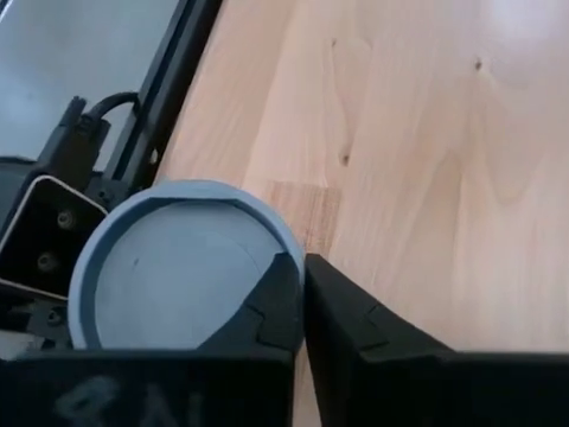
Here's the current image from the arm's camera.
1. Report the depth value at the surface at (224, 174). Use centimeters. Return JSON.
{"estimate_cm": 18.5}
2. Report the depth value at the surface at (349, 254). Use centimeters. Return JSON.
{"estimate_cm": 16.0}
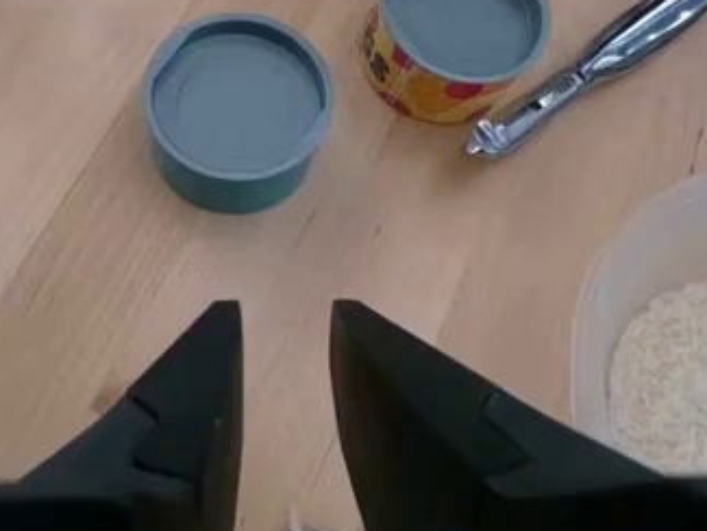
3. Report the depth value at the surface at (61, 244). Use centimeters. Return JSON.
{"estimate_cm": 23.6}
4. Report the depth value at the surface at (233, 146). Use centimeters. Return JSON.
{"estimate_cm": 23.3}
